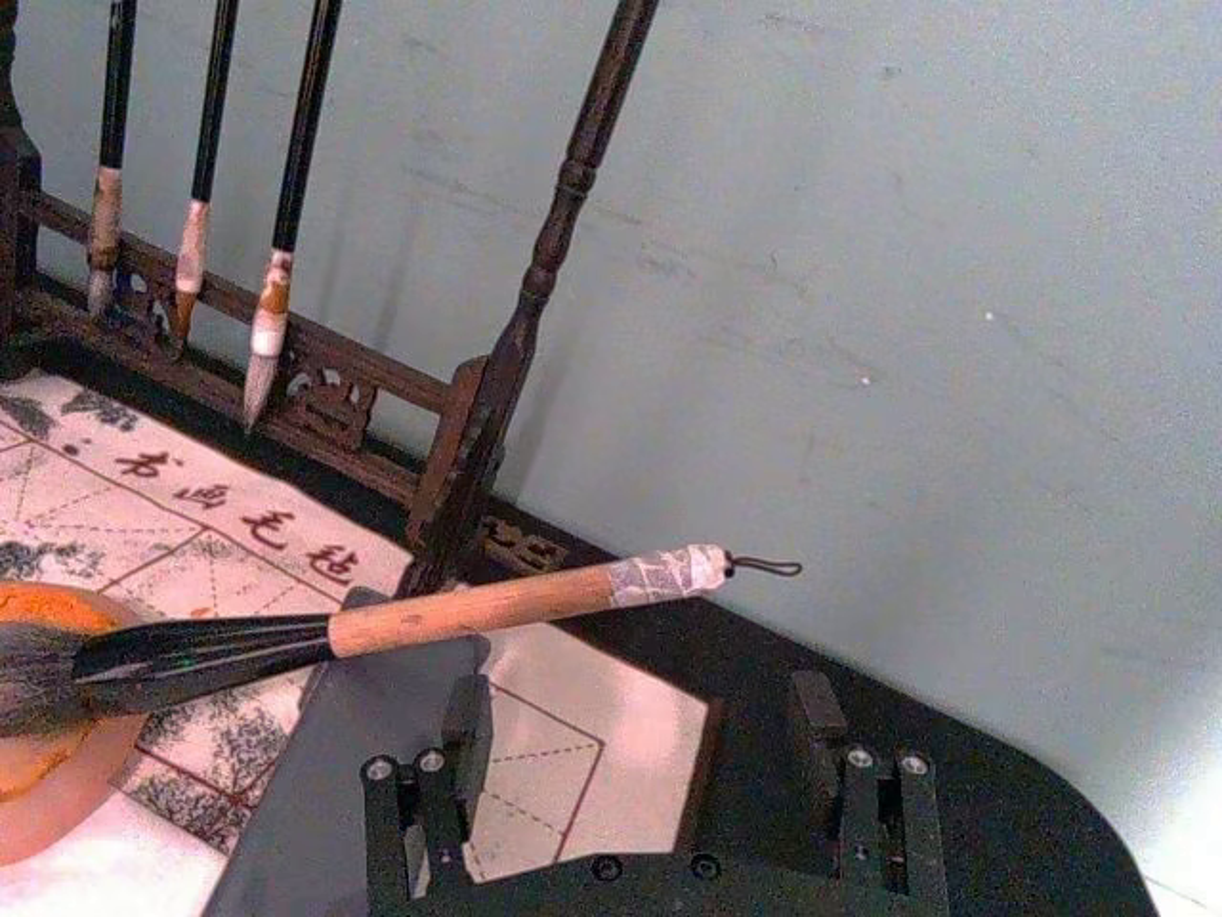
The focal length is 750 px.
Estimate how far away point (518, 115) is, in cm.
38.7
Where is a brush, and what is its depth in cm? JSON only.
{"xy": [270, 325], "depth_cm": 30.4}
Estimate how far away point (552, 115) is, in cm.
38.2
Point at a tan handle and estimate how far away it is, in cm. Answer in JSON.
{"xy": [690, 572], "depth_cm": 21.2}
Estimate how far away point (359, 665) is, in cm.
22.5
